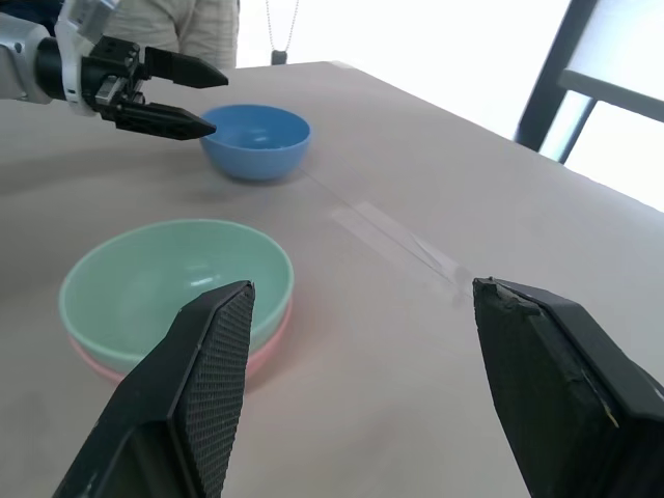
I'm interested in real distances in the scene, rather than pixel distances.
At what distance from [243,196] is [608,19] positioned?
0.80 meters

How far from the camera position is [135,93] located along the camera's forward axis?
0.36 meters

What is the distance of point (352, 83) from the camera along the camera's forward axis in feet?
2.79

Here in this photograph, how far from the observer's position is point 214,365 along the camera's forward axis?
7.2 centimetres

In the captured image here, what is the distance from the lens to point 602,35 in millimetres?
774

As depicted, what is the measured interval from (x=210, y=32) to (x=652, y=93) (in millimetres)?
969

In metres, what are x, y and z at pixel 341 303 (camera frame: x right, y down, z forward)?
(0.013, 0.045, 0.339)

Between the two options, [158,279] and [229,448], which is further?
[158,279]

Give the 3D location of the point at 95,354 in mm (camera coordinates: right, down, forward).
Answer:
(-114, 52, 200)

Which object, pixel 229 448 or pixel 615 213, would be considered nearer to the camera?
pixel 229 448

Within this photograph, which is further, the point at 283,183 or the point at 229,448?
the point at 283,183

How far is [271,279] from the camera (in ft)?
0.93

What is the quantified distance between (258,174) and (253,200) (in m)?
0.03

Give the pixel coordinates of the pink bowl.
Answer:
[261, 352]

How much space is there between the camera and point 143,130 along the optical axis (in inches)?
14.17

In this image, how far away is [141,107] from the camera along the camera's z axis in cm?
34.7

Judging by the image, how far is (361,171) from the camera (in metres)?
0.53
